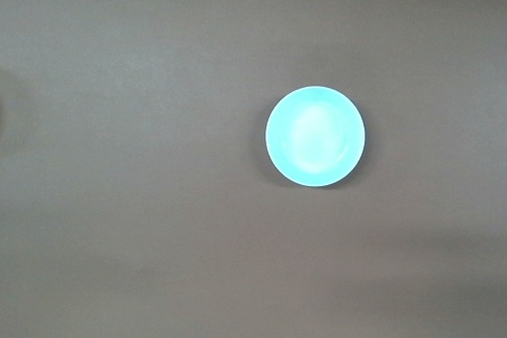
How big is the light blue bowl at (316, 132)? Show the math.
Physical size ≈ 12.4 cm
Edges: (314, 87), (314, 186)
Apparent size = 186 − 87 = 99 px
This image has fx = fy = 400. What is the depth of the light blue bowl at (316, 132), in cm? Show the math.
Distance from the camera = focal length × physical size ÷ apparent size = 400 × 12.4 ÷ 99 = 50.1 cm
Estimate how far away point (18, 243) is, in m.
0.565
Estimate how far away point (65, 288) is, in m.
0.574
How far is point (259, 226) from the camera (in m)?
0.552
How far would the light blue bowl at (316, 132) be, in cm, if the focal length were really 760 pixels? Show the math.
Distance from the camera = focal length × physical size ÷ apparent size = 760 × 12.4 ÷ 99 = 95.2 cm
